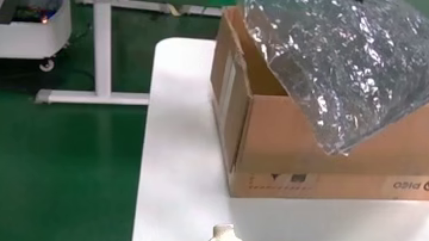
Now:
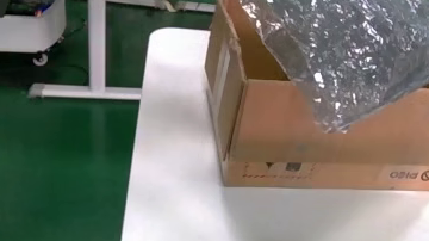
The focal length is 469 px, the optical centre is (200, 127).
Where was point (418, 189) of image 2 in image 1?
[422, 198]
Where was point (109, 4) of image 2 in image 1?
[114, 9]
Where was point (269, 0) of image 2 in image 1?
[274, 26]
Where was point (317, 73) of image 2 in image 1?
[320, 96]
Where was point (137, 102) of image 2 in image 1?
[144, 107]
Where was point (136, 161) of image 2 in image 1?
[144, 173]
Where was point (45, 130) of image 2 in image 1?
[52, 136]
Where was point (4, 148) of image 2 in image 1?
[12, 154]
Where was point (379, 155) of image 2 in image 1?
[382, 167]
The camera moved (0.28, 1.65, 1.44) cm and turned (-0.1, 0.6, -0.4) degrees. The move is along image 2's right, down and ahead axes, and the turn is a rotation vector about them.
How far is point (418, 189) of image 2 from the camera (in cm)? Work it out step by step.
In image 1: (422, 198)
Lens distortion: small
With the camera's turn undone = (422, 198) rotated by (0.1, -0.6, 0.4) degrees = (415, 198)
Shift in y = 198 - 189 = 9 px, too small to triangulate
Depth by eye ≈ 64.5 cm
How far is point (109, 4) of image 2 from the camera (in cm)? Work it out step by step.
In image 1: (114, 9)
Lens distortion: small
With the camera's turn undone = (114, 9) rotated by (0.1, -0.6, 0.4) degrees = (110, 7)
Shift in y = 7 - 4 = 3 px, too small to triangulate
Depth by eye ≈ 269.0 cm
